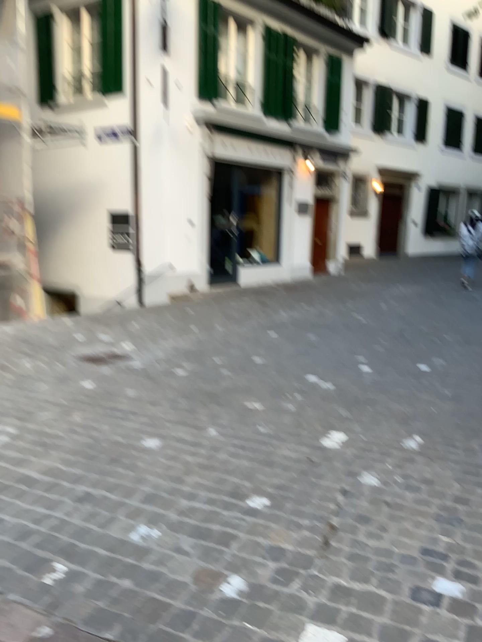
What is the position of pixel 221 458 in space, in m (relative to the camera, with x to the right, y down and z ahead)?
(-0.10, 0.75, 2.75)

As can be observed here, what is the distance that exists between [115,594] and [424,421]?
2.26 metres

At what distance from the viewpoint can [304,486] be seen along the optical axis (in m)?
2.46

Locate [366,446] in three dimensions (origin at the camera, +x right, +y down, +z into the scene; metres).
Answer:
(0.69, 0.73, 2.93)

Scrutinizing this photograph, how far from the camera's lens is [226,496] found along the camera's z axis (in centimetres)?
236

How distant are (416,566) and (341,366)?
9.48 ft

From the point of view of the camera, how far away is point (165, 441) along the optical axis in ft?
9.75

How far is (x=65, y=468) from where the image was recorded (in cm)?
262

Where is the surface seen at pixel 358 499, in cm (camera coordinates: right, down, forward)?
(52, 81, 235)

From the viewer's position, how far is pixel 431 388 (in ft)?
13.4

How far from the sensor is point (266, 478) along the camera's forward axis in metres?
2.53

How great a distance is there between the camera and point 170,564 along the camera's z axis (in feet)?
6.20

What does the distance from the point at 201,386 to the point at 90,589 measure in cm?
236

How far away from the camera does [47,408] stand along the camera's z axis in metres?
3.49

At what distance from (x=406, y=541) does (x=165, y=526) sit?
0.93 m

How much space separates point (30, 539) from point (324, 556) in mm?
1109

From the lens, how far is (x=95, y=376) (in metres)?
4.33
